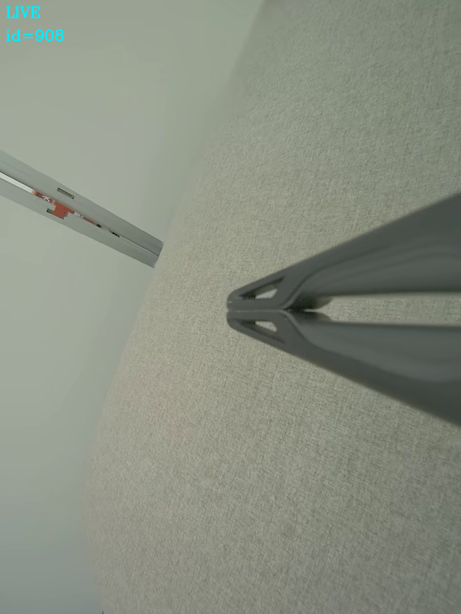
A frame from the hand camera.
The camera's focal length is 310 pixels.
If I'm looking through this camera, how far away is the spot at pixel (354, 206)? 215 millimeters
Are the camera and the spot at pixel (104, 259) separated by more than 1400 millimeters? no
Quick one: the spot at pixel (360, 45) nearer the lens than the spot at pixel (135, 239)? yes
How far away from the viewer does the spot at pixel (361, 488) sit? 155 millimeters
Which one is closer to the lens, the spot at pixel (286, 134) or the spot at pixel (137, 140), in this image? the spot at pixel (286, 134)
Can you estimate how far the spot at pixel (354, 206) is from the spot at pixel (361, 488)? 171 millimeters
